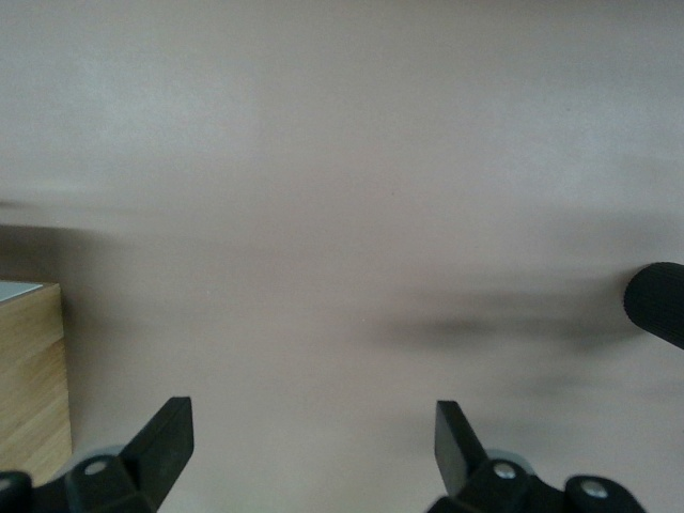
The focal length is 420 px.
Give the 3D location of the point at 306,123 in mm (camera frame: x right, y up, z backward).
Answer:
(-46, 159, -487)

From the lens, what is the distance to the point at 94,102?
1.576 ft

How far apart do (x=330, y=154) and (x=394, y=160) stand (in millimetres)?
77

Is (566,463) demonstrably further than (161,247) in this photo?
Yes

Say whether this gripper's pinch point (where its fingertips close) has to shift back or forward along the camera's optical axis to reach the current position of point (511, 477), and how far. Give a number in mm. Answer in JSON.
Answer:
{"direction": "back", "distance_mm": 62}

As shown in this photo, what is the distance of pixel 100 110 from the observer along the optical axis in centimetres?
48.3

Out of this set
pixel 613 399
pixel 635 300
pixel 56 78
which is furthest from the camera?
pixel 613 399

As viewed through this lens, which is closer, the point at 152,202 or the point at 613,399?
the point at 152,202

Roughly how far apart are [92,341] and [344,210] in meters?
0.378

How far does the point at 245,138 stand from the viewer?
491mm

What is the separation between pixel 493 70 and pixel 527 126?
0.078 meters

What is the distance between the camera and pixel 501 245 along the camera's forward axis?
1.707 ft

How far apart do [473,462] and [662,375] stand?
60.4cm

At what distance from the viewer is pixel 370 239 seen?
0.518 m

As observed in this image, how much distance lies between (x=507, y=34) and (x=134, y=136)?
45.0cm

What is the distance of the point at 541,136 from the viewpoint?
492 millimetres

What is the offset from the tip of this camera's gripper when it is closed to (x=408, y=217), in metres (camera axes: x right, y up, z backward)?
(0.090, 0.110, -0.349)

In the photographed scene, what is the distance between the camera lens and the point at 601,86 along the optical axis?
1.573 ft

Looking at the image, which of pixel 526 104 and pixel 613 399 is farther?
pixel 613 399

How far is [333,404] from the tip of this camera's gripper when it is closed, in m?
0.427

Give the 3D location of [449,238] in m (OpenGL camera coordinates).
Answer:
(0.131, 0.024, -0.518)

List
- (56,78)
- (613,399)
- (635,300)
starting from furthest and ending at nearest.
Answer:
(613,399) > (635,300) > (56,78)

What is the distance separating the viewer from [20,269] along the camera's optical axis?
1.721ft

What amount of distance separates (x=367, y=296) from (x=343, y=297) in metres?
0.030

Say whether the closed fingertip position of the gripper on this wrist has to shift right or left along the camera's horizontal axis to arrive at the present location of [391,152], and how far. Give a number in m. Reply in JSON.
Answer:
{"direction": "right", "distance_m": 0.067}

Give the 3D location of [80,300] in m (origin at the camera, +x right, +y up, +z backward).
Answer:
(-0.344, -0.056, -0.534)

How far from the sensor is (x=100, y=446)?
0.579 m
